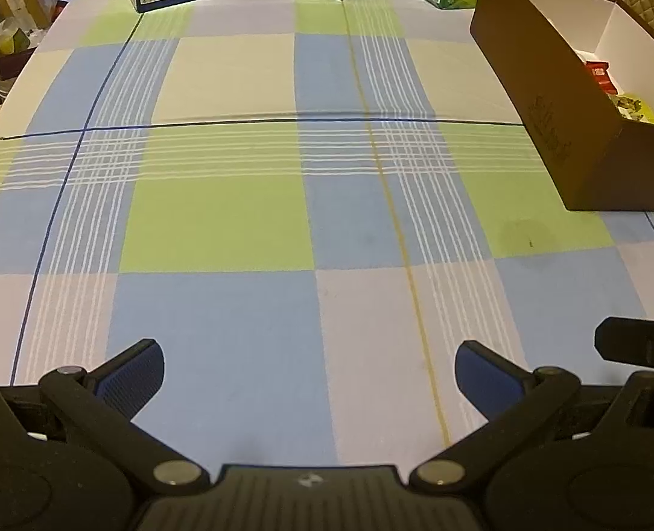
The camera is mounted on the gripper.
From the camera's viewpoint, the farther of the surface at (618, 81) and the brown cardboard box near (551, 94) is the surface at (618, 81).
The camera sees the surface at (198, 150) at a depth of 39 cm.
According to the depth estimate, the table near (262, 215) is 36 cm from the camera.
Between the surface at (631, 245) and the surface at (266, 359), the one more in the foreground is the surface at (266, 359).
